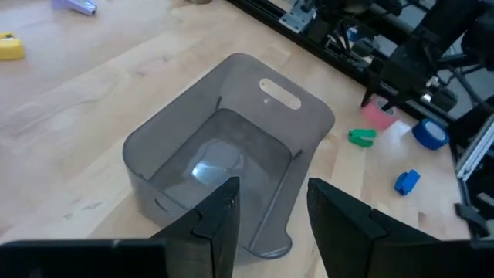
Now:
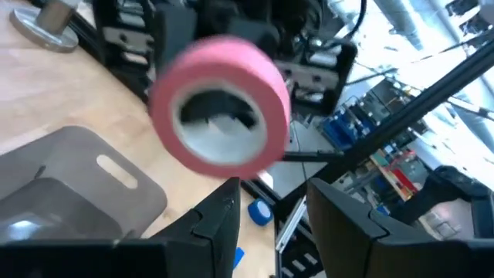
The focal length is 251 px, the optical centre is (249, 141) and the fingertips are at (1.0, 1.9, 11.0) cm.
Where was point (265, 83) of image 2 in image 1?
out of view
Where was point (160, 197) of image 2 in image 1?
[327, 113]
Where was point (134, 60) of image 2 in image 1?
out of view
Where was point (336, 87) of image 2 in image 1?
out of view
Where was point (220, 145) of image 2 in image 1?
out of view
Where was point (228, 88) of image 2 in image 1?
out of view
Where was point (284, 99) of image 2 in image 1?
out of view
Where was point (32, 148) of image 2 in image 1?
[208, 80]
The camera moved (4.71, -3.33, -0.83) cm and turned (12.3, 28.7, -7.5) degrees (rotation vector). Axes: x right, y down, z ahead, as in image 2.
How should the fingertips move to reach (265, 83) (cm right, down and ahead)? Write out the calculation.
Match in image 1: out of view, so can't triangulate
Depth by eye: about 9.4 cm
Right of the camera = (x - centre x) * depth / focal length = (265 - 249) * 9.4 / 251 = 0.6 cm
Down from the camera = (y - centre y) * depth / focal length = (83 - 141) * 9.4 / 251 = -2.2 cm
Offset = (right, down, depth) - fingertips = (0.6, -2.2, 9.4) - (1.0, 1.9, 11.0) = (-0.4, -4.1, -1.6) cm
Between the fingers? no
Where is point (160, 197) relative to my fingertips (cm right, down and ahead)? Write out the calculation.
Match in image 1: (327, 113)
Lens distortion: small
With the camera's turn undone = (327, 113) rotated by (-12.3, -28.7, 7.5) degrees = (197, 170)
Parallax in x = 197 - 160 = 37 px
Pixels from centre = 197 - 249 = -52 px
Depth = (focal length * move right - pixels from centre * move ahead) / parallax = (251 * 4.71 - (-52) * (-0.83)) / 37 = (1182.21 - 43.16) / 37 = 1139.05 / 37 = 30.8 cm
Right of the camera = (x - centre x) * depth / focal length = (160 - 249) * 30.8 / 251 = -10.9 cm
Down from the camera = (y - centre y) * depth / focal length = (197 - 141) * 30.8 / 251 = 6.9 cm
Offset = (right, down, depth) - fingertips = (-10.9, 6.9, 30.8) - (1.0, 1.9, 11.0) = (-11.9, 5.0, 19.8) cm
Between the fingers? no
